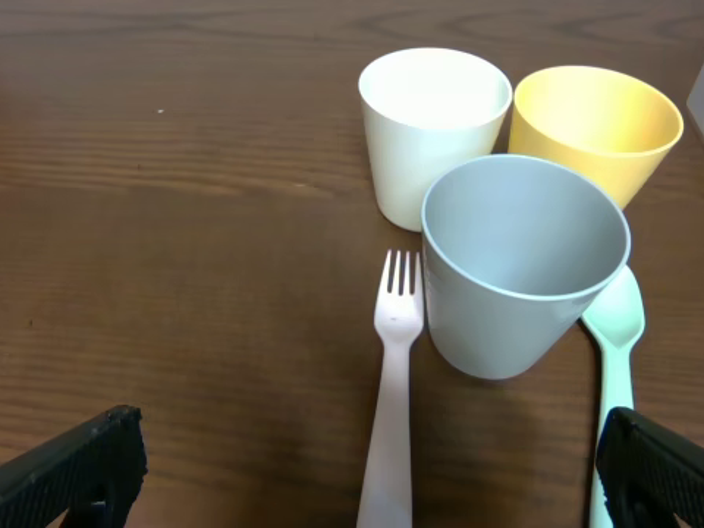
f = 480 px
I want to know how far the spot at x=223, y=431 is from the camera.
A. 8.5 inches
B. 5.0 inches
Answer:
A.
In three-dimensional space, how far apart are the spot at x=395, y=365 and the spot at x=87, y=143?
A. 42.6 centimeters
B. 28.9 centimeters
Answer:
B.
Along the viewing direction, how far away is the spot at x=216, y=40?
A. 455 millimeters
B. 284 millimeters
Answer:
A.
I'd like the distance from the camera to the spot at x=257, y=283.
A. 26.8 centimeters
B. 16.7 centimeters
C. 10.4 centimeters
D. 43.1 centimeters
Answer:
A.
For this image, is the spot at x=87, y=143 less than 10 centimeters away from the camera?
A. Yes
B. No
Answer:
B.
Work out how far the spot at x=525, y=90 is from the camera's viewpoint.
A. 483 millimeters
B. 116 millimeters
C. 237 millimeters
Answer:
C.
